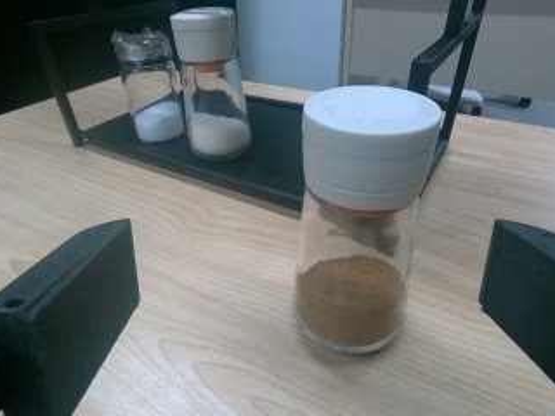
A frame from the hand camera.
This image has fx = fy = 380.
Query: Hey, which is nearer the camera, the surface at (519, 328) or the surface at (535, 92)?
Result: the surface at (519, 328)
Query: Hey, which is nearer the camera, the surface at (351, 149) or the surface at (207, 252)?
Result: the surface at (351, 149)
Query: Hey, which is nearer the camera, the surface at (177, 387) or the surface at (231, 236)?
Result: the surface at (177, 387)
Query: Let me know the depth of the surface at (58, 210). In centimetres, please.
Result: 31.0 centimetres
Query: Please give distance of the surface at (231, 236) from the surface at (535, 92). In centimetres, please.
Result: 152.1 centimetres
